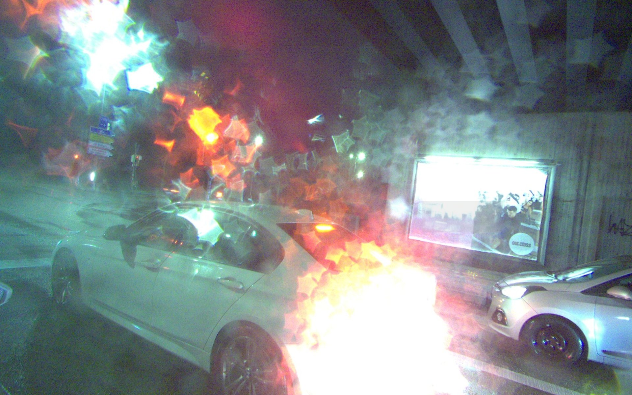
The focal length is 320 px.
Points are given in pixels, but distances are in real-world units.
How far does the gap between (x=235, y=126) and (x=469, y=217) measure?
57.3 metres

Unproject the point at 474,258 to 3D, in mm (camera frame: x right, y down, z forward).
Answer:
(4815, 1546, 9932)

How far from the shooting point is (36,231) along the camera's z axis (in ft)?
25.8

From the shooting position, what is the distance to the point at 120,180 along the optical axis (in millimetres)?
45943

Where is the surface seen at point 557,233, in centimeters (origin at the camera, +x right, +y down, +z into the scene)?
(663, 72, 897)

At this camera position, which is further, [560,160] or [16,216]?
[16,216]

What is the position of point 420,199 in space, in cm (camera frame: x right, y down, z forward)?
(340, -20, 1071)

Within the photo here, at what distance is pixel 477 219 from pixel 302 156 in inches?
777

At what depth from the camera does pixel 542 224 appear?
29.7 feet

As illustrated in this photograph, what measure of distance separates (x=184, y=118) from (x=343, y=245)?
7429 cm

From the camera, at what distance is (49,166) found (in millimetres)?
42705

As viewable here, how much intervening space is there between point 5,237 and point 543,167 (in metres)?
13.2

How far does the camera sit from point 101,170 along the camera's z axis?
152 feet

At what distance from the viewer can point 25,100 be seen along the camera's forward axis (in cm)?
5384

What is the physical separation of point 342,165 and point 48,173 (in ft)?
123

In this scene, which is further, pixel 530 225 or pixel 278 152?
pixel 278 152

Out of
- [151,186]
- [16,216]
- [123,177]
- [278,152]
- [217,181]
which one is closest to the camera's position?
[16,216]

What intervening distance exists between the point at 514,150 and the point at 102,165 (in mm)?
53234

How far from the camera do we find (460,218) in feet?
33.1

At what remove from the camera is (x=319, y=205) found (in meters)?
17.5

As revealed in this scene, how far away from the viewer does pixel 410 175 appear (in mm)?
10974

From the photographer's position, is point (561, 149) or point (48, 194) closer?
point (561, 149)

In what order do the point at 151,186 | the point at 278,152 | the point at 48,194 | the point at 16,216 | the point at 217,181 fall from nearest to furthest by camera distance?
the point at 16,216 → the point at 217,181 → the point at 48,194 → the point at 278,152 → the point at 151,186
